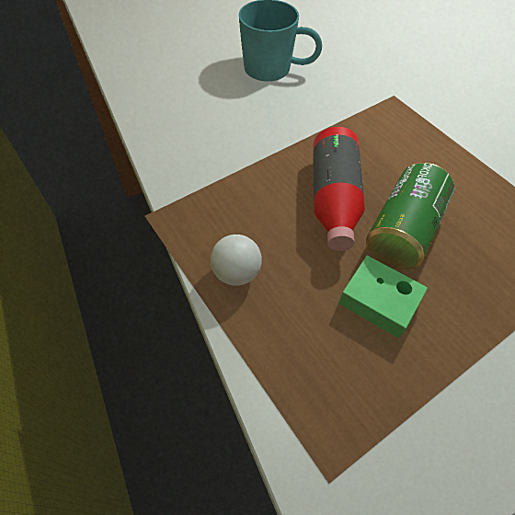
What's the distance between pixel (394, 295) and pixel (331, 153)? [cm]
19.1 centimetres

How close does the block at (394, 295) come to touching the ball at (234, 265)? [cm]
9.3 centimetres

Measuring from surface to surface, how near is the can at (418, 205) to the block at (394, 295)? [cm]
1.4 centimetres

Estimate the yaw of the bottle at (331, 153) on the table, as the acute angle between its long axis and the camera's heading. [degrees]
2 deg

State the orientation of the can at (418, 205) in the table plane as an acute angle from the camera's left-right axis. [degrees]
59 deg

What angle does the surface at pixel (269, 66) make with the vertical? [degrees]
5 deg

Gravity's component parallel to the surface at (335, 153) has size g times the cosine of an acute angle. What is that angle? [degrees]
76 deg

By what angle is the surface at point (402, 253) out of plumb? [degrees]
0 deg

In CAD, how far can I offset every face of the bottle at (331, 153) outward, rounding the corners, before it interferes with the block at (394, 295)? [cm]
1.8 centimetres

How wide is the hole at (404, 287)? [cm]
1.7 centimetres

